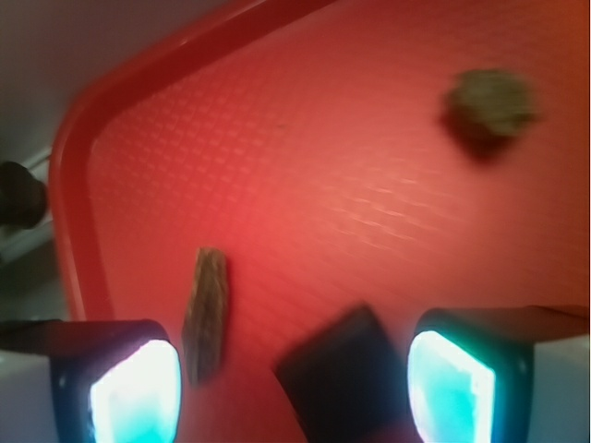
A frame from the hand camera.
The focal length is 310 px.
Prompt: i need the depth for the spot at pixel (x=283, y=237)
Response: Roughly 0.143 m from the viewpoint.

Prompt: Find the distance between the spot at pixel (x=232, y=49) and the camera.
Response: Estimated at 0.161 m.

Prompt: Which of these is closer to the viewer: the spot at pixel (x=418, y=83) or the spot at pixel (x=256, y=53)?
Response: The spot at pixel (x=418, y=83) is closer.

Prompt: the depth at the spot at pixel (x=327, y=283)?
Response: The depth is 0.135 m.

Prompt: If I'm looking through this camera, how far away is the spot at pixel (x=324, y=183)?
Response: Around 0.141 m.

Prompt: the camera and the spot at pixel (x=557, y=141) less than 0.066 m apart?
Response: No.

